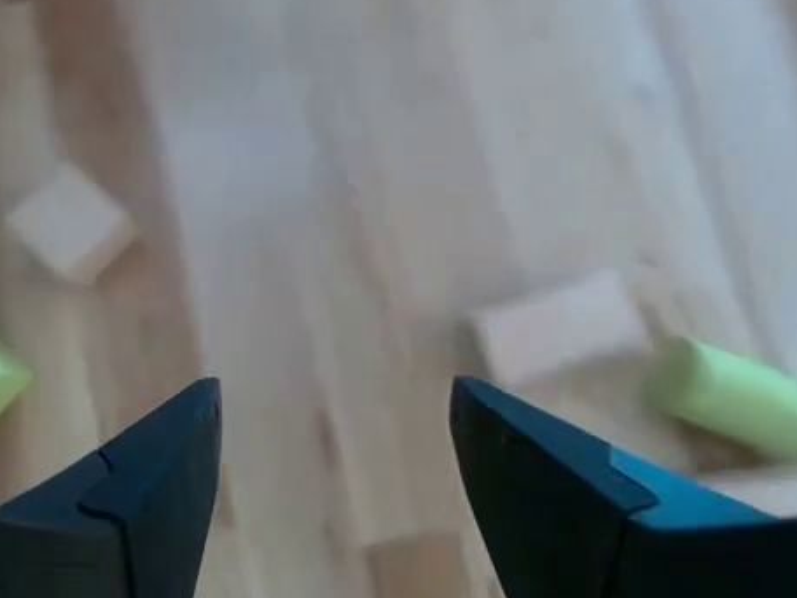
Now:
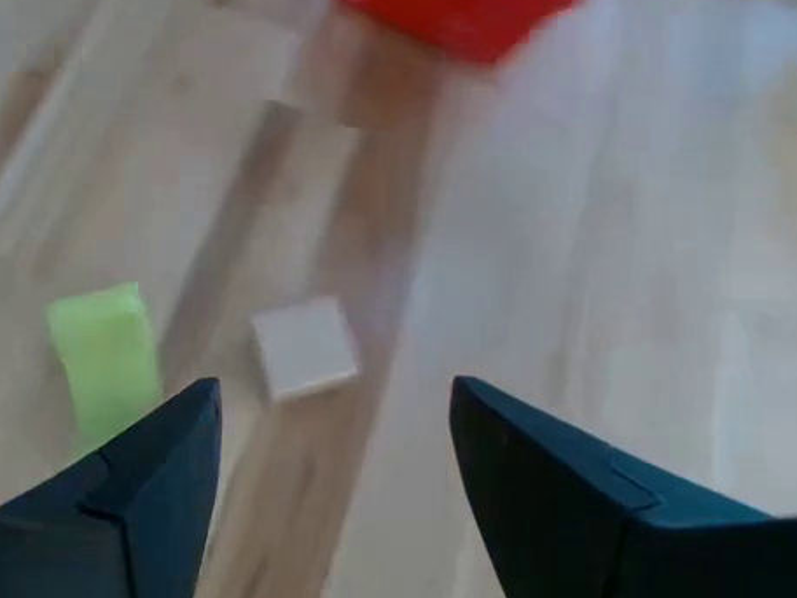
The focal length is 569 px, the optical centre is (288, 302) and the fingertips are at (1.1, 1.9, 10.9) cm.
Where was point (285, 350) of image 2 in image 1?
[48, 229]
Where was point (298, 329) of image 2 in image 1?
[49, 205]
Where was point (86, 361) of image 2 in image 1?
out of view
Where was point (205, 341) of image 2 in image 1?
[0, 264]
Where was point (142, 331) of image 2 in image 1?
out of view
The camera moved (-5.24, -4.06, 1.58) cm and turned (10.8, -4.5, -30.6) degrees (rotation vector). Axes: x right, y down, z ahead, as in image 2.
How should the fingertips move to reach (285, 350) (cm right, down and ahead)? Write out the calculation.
Match in image 1: (48, 229)
Lens distortion: small
Corrected for the turn = (48, 229) rotated by (-10.8, 4.5, 30.6) degrees = (141, 237)
Parallax in x = 141 - 285 = -144 px
Pixels from centre = 141 - 288 = -147 px
Depth = (focal length × move right - pixels from centre × move ahead) / parallax = (569 × (-5.24) - (-147) × 1.58) / (-144) = (-2981.56 - (-232.26)) / (-144) = -2749.3 / (-144) = 19.1 cm
Right of the camera = (x - centre x) × depth / focal length = (285 - 288) × 19.1 / 569 = -0.1 cm
Down from the camera = (y - centre y) × depth / focal length = (350 - 302) × 19.1 / 569 = 1.6 cm
From the fingertips = (right, down, depth) - fingertips = (-0.1, 1.6, 19.1) - (1.1, 1.9, 10.9) = (-1.2, -0.3, 8.2) cm
Would closing now pinch that exact spot? no
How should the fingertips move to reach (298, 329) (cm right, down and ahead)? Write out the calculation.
Match in image 1: (49, 205)
Lens distortion: small
Corrected for the turn = (49, 205) rotated by (-10.8, 4.5, 30.6) degrees = (155, 219)
Parallax in x = 155 - 298 = -143 px
Pixels from centre = 155 - 288 = -133 px
Depth = (focal length × move right - pixels from centre × move ahead) / parallax = (569 × (-5.24) - (-133) × 1.58) / (-143) = (-2981.56 - (-210.14)) / (-143) = -2771.42 / (-143) = 19.4 cm
Right of the camera = (x - centre x) × depth / focal length = (298 - 288) × 19.4 / 569 = 0.3 cm
Down from the camera = (y - centre y) × depth / focal length = (329 - 302) × 19.4 / 569 = 0.9 cm
From the fingertips = (right, down, depth) - fingertips = (0.3, 0.9, 19.4) - (1.1, 1.9, 10.9) = (-0.8, -1.0, 8.5) cm
Would closing now pinch that exact spot? no
